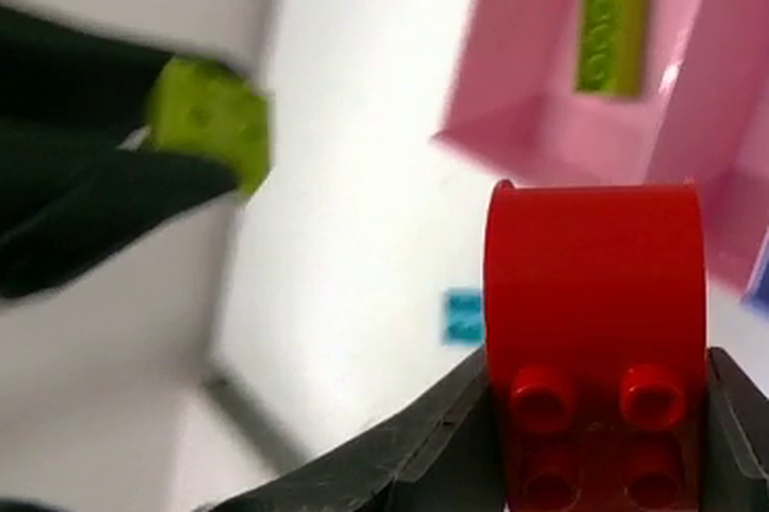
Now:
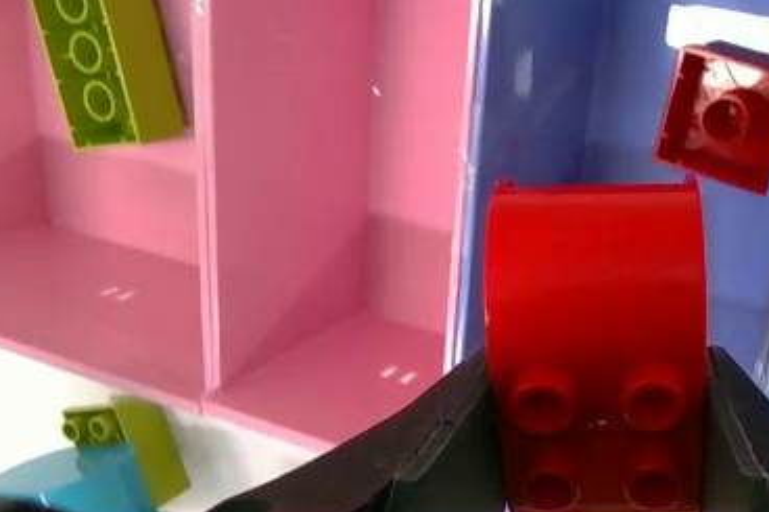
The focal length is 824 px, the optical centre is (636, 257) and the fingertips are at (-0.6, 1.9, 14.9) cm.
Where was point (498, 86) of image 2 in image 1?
out of view
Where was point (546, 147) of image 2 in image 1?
out of view
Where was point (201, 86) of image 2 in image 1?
[670, 73]
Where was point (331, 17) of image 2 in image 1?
[751, 35]
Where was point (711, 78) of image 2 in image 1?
out of view
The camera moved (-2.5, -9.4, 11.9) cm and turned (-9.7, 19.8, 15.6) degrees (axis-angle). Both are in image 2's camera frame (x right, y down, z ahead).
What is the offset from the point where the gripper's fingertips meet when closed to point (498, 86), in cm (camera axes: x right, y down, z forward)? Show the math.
Match in image 1: out of view, so can't triangulate
Depth ≈ 18.5 cm
Right of the camera = (x - centre x) * depth / focal length = (498 - 636) * 18.5 / 824 = -3.1 cm
Down from the camera = (y - centre y) * depth / focal length = (86 - 257) * 18.5 / 824 = -3.8 cm
From the fingertips = (right, down, depth) - fingertips = (-3.1, -3.8, 18.5) - (-0.6, 1.9, 14.9) = (-2.5, -5.7, 3.6) cm
Would closing now pinch that exact spot? no
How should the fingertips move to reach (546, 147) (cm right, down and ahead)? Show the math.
Match in image 1: out of view, so can't triangulate
Depth ≈ 21.8 cm
Right of the camera = (x - centre x) * depth / focal length = (546 - 636) * 21.8 / 824 = -2.4 cm
Down from the camera = (y - centre y) * depth / focal length = (147 - 257) * 21.8 / 824 = -2.9 cm
From the fingertips = (right, down, depth) - fingertips = (-2.4, -2.9, 21.8) - (-0.6, 1.9, 14.9) = (-1.8, -4.8, 6.9) cm
Would closing now pinch that exact spot? no
